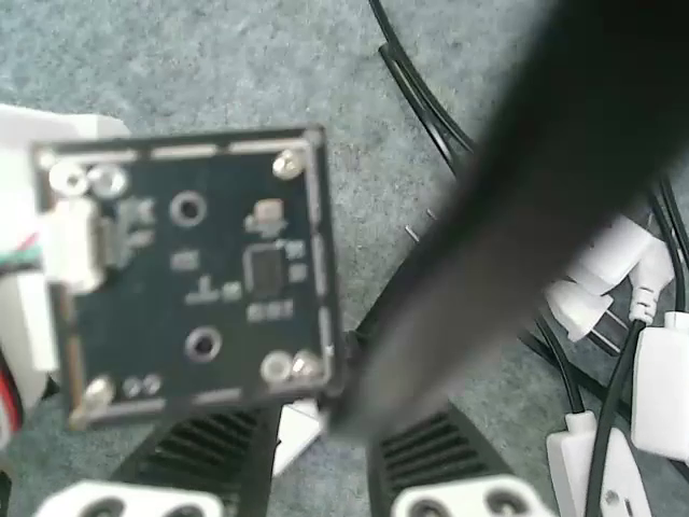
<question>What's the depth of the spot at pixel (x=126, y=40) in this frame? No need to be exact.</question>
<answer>0.24 meters</answer>
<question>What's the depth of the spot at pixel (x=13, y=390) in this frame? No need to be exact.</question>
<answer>0.10 meters</answer>
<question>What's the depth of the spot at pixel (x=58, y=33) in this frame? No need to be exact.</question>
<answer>0.23 meters</answer>
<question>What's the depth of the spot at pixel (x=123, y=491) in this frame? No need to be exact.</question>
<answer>0.07 meters</answer>
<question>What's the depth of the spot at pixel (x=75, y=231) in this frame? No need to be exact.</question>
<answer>0.06 meters</answer>
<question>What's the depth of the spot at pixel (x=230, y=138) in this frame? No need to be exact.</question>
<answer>0.07 meters</answer>
